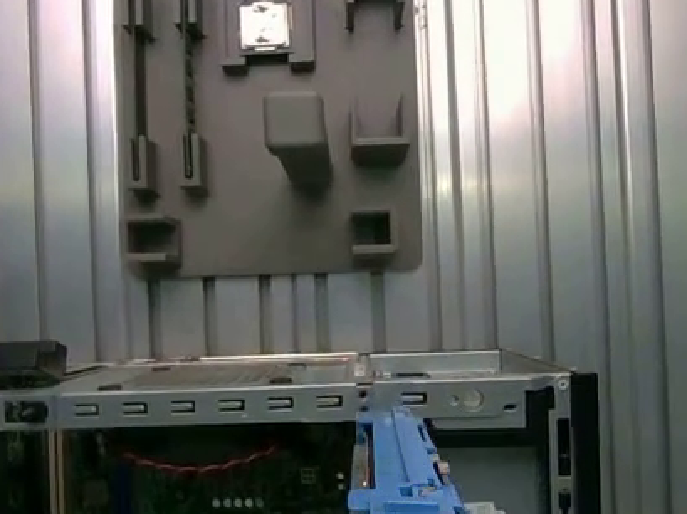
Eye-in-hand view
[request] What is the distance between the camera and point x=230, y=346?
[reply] 46.9 cm
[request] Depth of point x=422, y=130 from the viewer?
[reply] 48.2 cm
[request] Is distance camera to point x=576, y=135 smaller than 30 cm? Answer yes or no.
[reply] no
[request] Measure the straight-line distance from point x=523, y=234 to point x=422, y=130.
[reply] 10.4 cm
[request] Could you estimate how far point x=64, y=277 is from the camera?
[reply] 47.9 cm
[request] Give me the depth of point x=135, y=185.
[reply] 45.1 cm
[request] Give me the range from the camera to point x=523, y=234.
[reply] 47.3 cm
